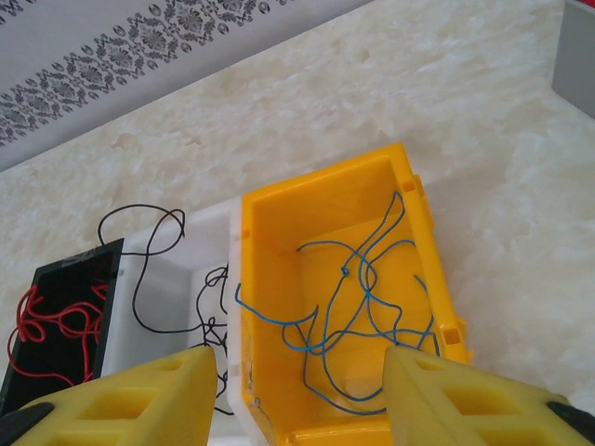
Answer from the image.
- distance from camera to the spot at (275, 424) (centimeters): 21.7
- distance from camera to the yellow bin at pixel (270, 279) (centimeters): 25.9
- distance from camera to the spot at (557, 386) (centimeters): 21.1
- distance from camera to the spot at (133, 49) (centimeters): 48.3
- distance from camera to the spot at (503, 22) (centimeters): 32.8
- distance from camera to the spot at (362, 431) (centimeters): 20.4
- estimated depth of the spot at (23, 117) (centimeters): 58.4
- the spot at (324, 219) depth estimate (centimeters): 29.3
